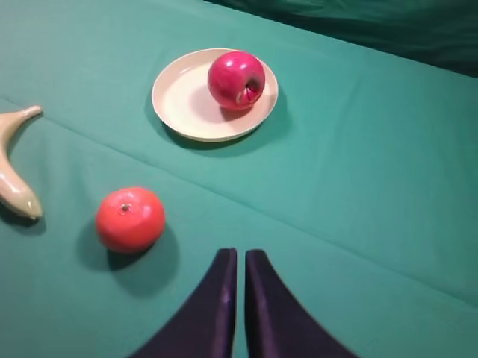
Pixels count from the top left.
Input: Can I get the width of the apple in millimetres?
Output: 79
